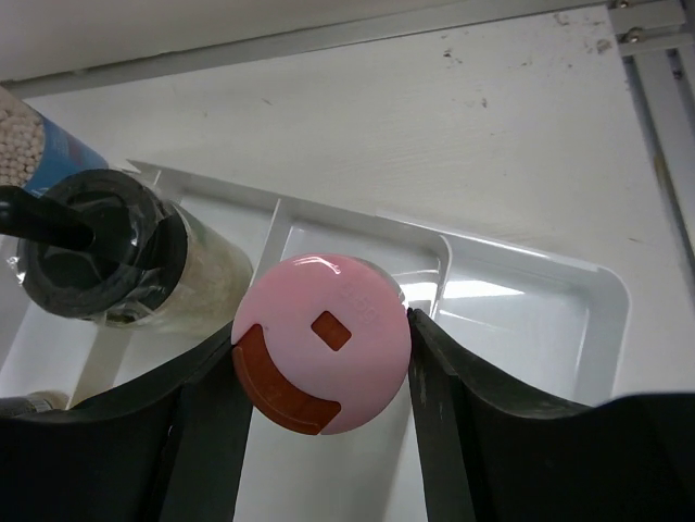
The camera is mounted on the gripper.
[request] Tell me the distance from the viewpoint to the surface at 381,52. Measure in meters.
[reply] 0.303 meters.
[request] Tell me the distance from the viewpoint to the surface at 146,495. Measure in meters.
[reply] 0.066 meters.
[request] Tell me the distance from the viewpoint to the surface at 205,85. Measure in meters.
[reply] 0.311 meters.
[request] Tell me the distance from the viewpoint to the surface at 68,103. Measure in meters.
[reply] 0.320 meters.
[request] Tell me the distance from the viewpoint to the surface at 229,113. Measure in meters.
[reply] 0.304 meters.
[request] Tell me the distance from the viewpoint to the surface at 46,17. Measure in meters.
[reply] 0.290 meters.
